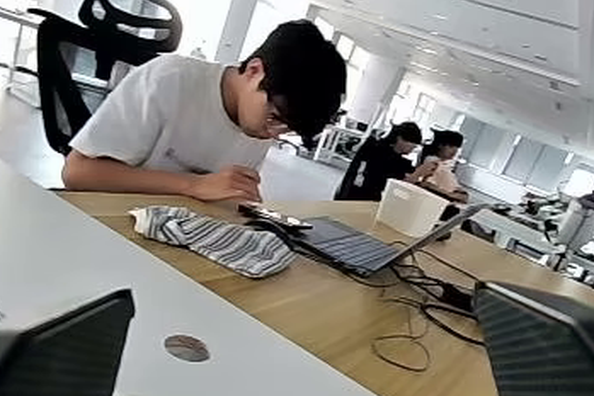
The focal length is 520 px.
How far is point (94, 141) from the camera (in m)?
0.95
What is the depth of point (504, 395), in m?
0.09
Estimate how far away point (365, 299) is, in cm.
80.5
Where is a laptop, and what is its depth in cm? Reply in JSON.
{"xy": [353, 250], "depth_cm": 99.4}
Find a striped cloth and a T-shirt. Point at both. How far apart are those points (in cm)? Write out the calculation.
Striped cloth: at (251, 252), depth ≈ 78.5 cm
T-shirt: at (164, 119), depth ≈ 97.6 cm
Offset in the image plane ≈ 31.1 cm
Depth offset = 97.6 - 78.5 = 19.1 cm
Straight-line distance = sqrt(offset in the image plane^2 + depth offset^2) = sqrt(31.1^2 + 19.1^2) = 36.5 cm
